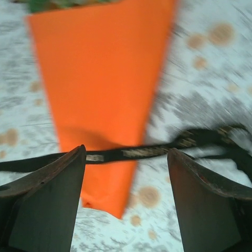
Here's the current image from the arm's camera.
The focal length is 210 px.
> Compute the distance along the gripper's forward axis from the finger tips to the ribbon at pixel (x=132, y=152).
11.3cm.
